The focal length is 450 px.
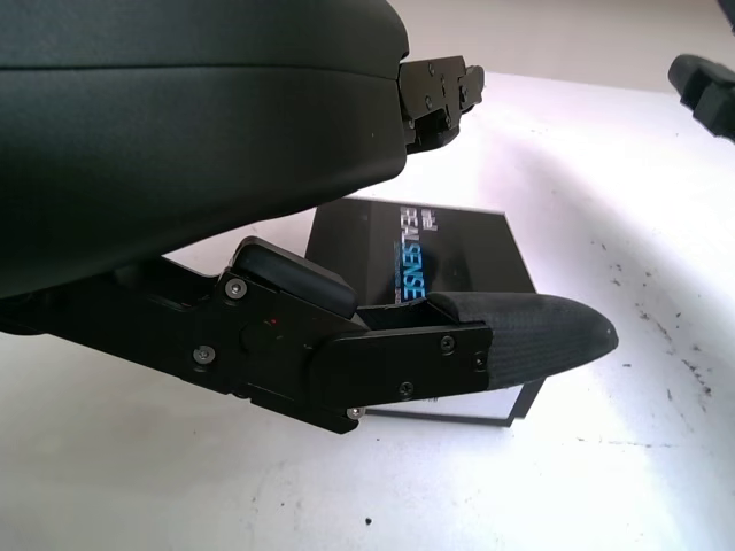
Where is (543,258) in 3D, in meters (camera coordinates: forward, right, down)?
(0.297, 0.117, -0.009)

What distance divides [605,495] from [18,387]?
0.235 m

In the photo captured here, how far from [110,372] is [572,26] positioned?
2.299 ft

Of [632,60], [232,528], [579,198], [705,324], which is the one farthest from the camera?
[632,60]

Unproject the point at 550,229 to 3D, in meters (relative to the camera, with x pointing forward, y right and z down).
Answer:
(0.330, 0.135, -0.031)

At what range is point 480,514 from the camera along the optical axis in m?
0.161

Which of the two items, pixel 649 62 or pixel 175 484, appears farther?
pixel 649 62

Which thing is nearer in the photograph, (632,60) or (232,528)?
(232,528)

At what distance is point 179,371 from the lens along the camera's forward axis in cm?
8.3

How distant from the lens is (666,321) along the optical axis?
0.261 meters

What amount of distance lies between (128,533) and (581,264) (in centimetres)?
28.3

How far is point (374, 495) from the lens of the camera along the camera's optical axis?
0.532 ft

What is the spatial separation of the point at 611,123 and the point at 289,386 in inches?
23.25

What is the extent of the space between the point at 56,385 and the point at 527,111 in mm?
542

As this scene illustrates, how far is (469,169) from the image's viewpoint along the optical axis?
1.296ft

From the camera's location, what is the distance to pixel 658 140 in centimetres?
51.6

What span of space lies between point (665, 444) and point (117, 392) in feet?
0.766

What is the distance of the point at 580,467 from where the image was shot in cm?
18.0

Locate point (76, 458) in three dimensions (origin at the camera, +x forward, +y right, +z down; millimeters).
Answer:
(160, -104, 67)

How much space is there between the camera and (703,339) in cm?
25.3

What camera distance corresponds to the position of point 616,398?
0.211 m

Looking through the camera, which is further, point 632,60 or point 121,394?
point 632,60

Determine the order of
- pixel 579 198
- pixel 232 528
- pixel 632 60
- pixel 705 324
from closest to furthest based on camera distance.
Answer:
pixel 232 528 < pixel 705 324 < pixel 579 198 < pixel 632 60
